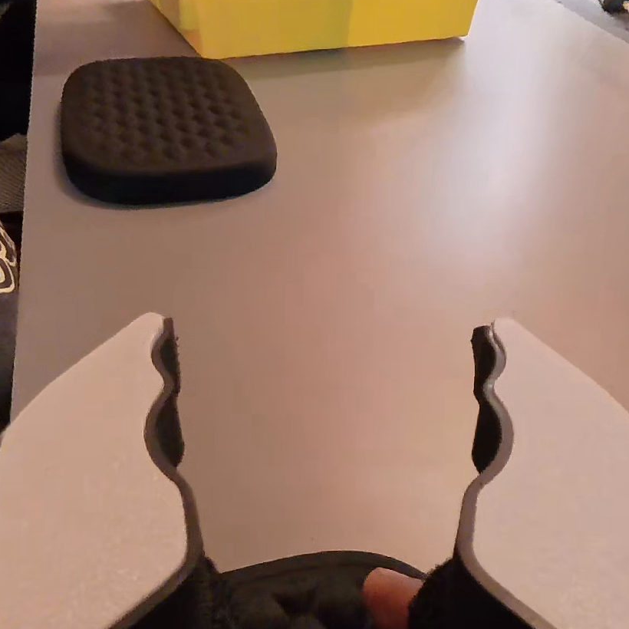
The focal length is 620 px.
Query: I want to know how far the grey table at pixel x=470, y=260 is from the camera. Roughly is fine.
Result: Somewhere near 33cm.
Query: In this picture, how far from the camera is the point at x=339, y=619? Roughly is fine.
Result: The depth is 16cm.
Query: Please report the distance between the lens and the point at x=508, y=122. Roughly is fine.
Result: It's about 47cm away.
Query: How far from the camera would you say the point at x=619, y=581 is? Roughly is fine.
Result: Somewhere near 7cm.
